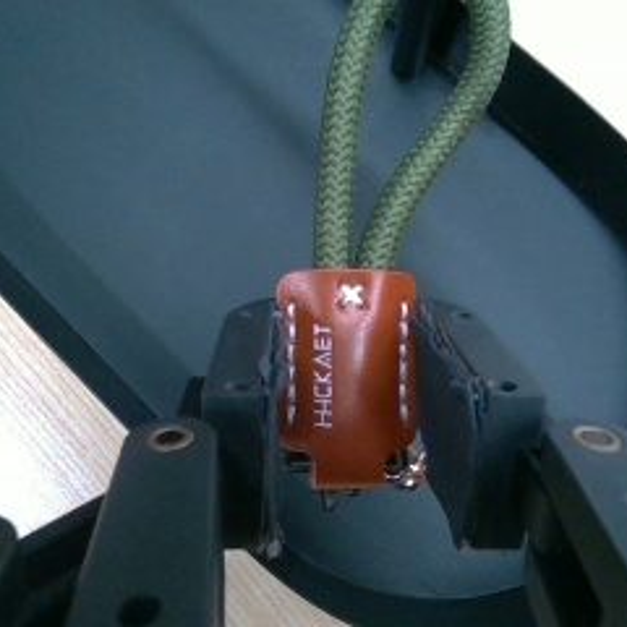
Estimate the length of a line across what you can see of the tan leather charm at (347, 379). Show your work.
Actual size: about 3.7 cm
Edges: (347, 270), (347, 487)
Size in the image = 487 - 270 = 217 px
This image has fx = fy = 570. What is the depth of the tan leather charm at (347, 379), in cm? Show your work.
Depth = focal length * actual size / size in the image = 570 * 3.7 / 217 = 9.7 cm
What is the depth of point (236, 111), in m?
0.194
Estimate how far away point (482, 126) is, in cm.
18.8
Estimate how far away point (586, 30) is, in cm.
19.3
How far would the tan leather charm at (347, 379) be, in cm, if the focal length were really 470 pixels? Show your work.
Depth = focal length * actual size / size in the image = 470 * 3.7 / 217 = 8.0 cm
